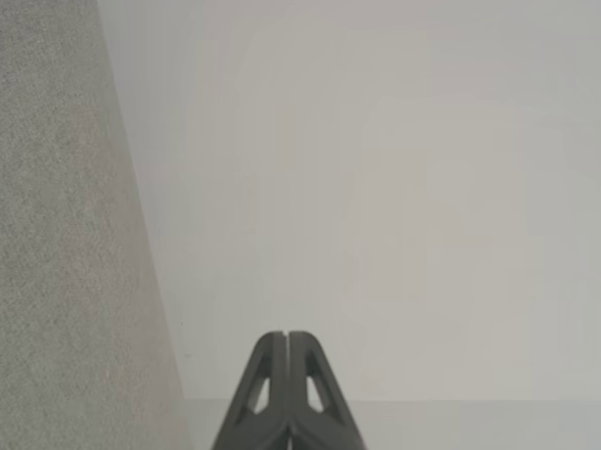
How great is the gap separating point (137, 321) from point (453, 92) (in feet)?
1.141

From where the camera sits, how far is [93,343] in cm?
29.1

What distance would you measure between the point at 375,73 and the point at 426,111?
0.062 m

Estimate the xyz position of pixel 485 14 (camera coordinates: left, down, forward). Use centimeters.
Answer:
(-16.1, -18.3, 45.0)

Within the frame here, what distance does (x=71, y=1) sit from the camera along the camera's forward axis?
0.295 meters

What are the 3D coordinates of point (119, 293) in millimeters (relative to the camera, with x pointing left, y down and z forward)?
(123, 46, 337)

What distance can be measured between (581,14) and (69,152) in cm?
42.4

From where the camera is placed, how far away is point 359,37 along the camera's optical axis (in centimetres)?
46.3

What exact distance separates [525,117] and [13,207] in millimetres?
441

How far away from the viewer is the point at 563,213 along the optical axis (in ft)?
1.732

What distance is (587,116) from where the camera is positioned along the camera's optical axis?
47.8cm

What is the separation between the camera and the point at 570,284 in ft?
1.861

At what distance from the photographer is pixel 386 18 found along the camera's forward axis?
45.7cm

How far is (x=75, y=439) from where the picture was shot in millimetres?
264

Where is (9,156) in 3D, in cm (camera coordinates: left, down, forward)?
(12.7, -3.0, 21.8)

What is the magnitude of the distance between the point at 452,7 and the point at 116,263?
35.2cm

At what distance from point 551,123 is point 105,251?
41.4 cm

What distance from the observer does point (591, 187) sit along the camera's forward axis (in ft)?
1.678
